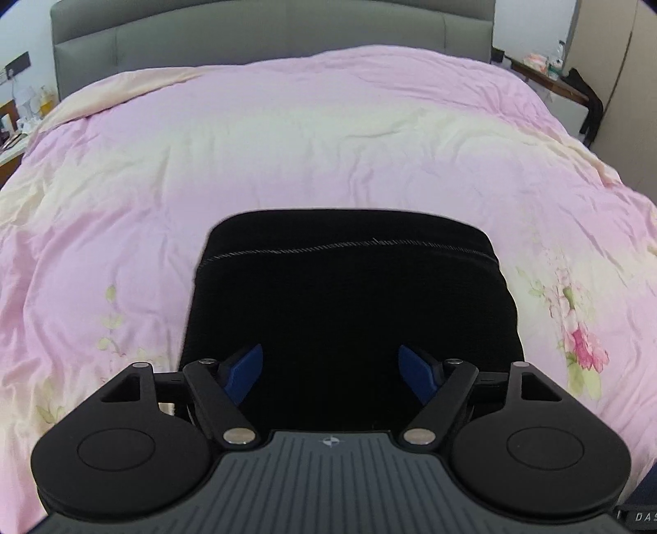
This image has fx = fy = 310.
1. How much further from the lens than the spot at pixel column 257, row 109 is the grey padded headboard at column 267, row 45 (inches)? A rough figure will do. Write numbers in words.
eleven inches
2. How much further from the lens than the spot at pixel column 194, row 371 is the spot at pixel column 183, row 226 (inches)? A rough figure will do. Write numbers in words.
ten inches
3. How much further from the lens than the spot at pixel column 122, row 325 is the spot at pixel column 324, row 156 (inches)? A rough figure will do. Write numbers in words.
eight inches
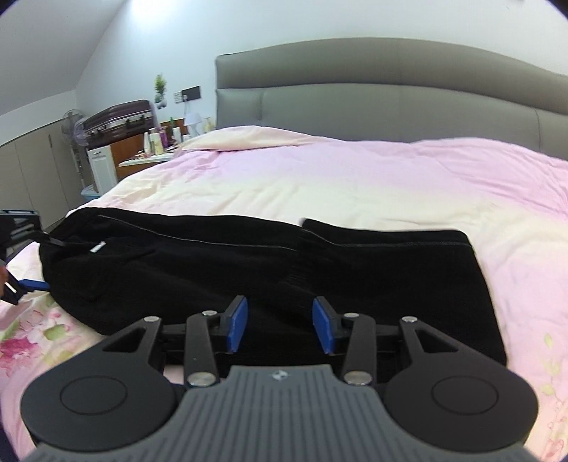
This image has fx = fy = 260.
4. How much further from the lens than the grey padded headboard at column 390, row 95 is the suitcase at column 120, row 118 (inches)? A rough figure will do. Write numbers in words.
twenty-three inches
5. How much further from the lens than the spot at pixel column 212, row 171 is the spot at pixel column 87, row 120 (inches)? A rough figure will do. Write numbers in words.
thirty-two inches
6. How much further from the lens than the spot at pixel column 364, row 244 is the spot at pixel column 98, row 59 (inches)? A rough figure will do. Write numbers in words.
fifty-two inches
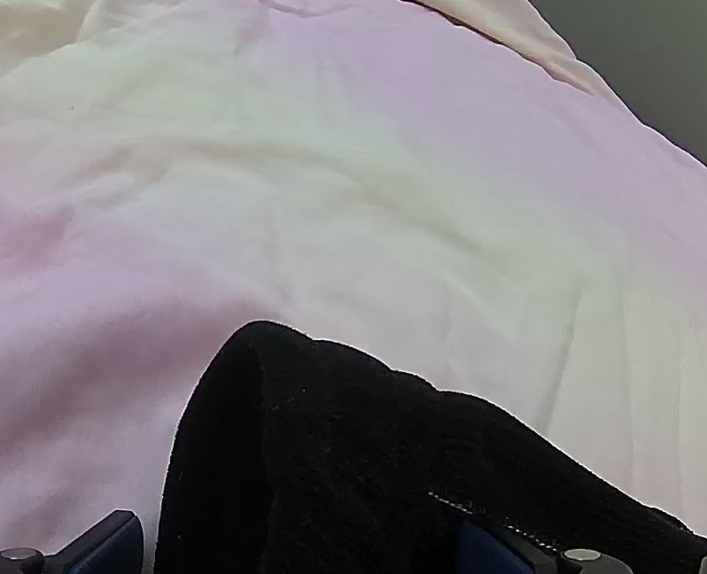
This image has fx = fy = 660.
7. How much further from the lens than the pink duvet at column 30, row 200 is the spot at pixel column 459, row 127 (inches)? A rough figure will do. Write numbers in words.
nine inches
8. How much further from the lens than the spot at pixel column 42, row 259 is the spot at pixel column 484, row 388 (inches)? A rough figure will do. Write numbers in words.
two inches
